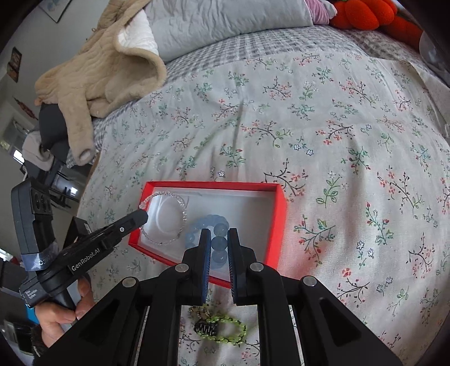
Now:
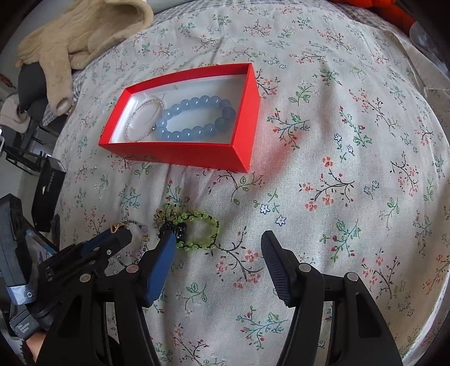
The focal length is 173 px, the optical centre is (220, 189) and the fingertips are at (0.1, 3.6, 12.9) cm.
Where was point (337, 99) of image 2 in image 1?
[365, 193]
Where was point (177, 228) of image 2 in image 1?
[210, 327]
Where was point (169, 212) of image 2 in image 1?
[202, 308]
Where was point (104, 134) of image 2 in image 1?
[132, 234]
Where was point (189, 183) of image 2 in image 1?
[220, 289]
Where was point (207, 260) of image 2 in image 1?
[235, 350]
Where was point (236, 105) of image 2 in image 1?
[266, 233]
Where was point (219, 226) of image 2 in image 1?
[246, 329]
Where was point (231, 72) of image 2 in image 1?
[258, 188]
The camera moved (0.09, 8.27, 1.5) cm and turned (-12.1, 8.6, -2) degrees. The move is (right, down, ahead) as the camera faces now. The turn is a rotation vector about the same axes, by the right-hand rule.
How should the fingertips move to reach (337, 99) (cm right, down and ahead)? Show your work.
Match in image 1: (365, 193)
Lens distortion: too large to triangulate
Depth by eye ≈ 14.7 cm
Right of the camera ≈ 13.7 cm
Down from the camera ≈ -10.6 cm
Offset = (right, down, depth) - fingertips = (13.7, -10.6, 14.7) - (0.1, 3.6, 12.9) = (13.6, -14.2, 1.8) cm
Would the fingertips close on that exact spot? no
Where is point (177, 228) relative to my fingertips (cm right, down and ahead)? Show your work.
Match in image 1: (210, 327)
Lens distortion: too large to triangulate
Depth by eye ≈ 15.9 cm
Right of the camera = (x - centre x) · depth / focal length = (177 - 220) · 15.9 / 173 = -4.0 cm
Down from the camera = (y - centre y) · depth / focal length = (228 - 189) · 15.9 / 173 = 3.6 cm
Offset = (right, down, depth) - fingertips = (-4.0, 3.6, 15.9) - (0.1, 3.6, 12.9) = (-4.1, 0.0, 3.0) cm
Would the fingertips close on that exact spot? no
